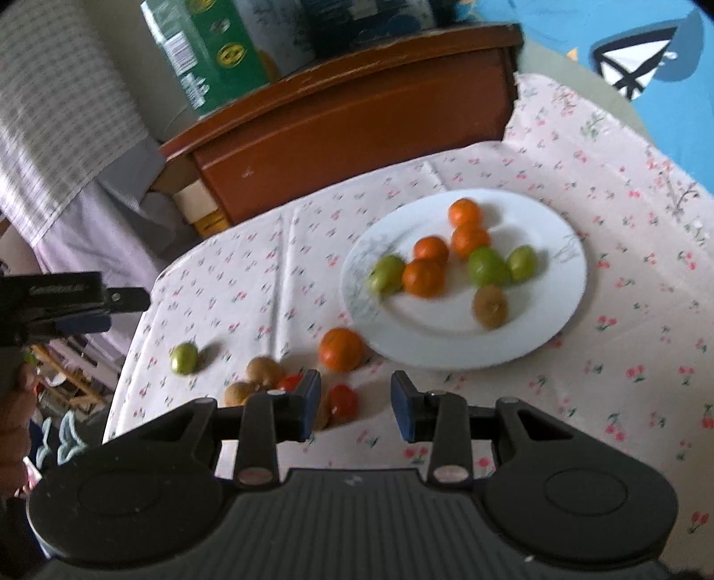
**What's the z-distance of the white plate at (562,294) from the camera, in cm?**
Depth: 20.0 centimeters.

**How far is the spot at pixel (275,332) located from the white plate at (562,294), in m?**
0.236 meters

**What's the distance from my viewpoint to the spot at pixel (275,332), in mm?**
Roughly 290 millimeters.

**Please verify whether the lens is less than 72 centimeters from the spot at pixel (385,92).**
yep

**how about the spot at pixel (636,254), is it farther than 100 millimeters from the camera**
yep

